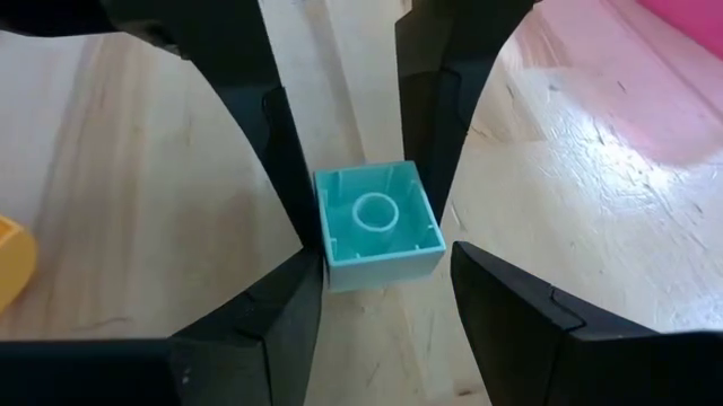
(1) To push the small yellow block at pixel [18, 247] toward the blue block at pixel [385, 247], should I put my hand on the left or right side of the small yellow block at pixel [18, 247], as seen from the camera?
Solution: Left.
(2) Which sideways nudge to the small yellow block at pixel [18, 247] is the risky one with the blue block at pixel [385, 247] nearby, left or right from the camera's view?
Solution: Right.
